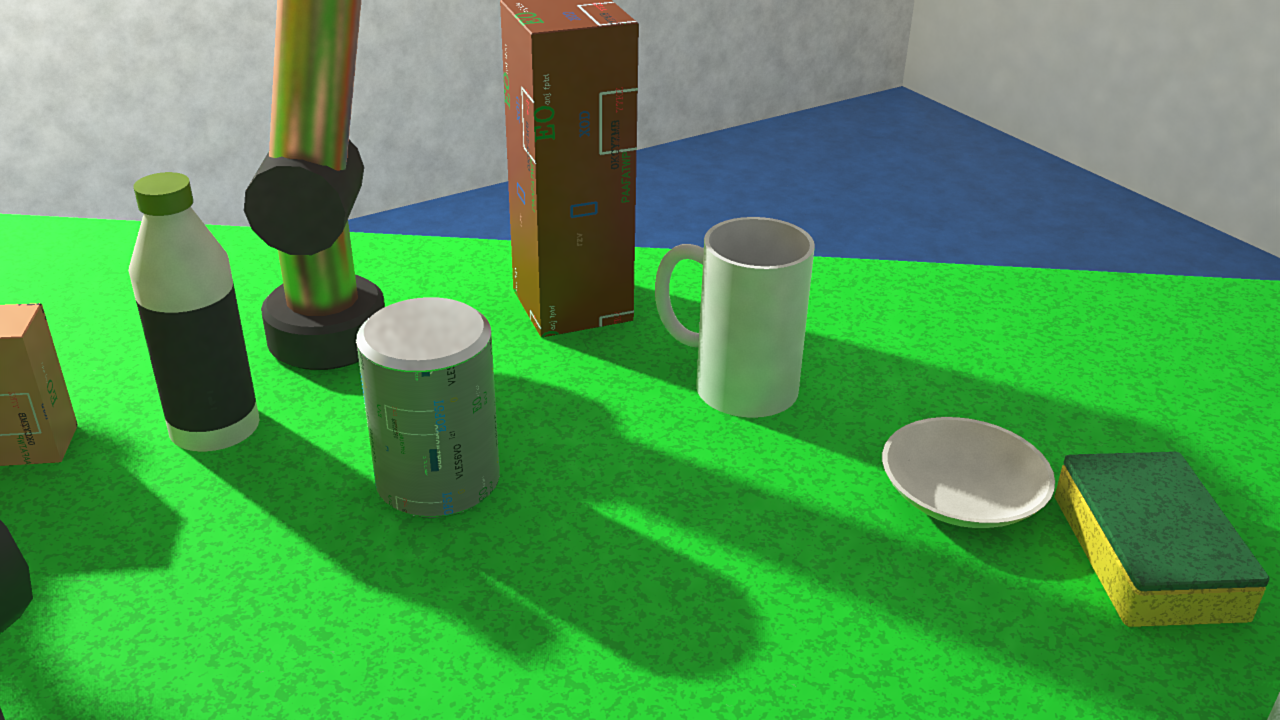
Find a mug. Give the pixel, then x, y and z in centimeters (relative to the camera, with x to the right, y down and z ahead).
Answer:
(746,313), at (6.6, -2.9, 74.9)

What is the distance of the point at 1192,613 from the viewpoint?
63.5cm

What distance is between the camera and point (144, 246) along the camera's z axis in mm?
685

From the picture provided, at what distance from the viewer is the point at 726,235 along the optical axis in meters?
0.785

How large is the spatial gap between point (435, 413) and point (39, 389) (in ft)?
0.812

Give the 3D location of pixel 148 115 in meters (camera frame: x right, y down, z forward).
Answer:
(-1.097, -0.546, 2.695)

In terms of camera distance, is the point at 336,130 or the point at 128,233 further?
the point at 128,233

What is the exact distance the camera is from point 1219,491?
736 mm

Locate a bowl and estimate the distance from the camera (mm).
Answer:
(968,472), 741 mm

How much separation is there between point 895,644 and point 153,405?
1.622 ft

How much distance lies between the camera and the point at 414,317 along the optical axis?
26.71 inches

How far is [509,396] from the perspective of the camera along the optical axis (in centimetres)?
80.6

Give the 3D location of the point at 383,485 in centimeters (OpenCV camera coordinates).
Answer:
(-14.9, 7.3, 69.9)

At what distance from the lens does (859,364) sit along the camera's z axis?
0.847 meters

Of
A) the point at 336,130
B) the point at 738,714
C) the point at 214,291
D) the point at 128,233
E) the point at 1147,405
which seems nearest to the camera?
the point at 738,714

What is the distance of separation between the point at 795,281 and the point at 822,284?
20.2cm

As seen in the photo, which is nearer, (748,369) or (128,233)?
(748,369)

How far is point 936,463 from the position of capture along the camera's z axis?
747 millimetres

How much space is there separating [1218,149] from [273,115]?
9.498 ft
